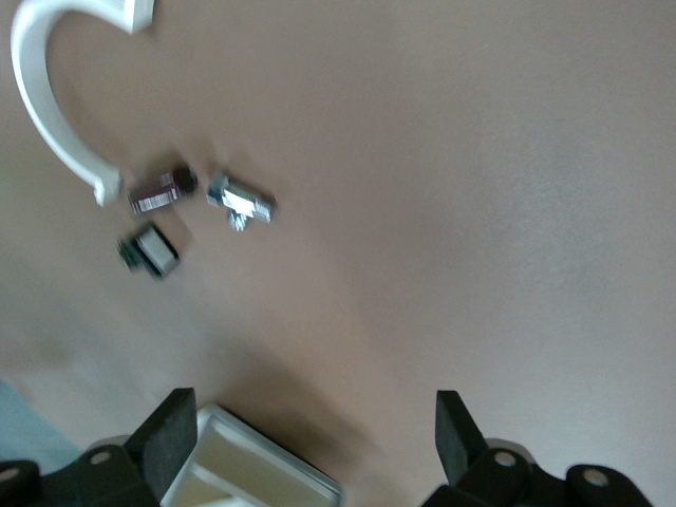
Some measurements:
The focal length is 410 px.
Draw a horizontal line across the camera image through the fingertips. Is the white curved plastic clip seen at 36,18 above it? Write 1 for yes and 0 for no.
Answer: 1
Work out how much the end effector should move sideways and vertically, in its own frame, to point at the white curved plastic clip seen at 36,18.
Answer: left 0.217 metres, up 0.227 metres
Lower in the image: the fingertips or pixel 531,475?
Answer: pixel 531,475
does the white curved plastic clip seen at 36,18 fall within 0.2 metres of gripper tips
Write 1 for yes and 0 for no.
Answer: 0
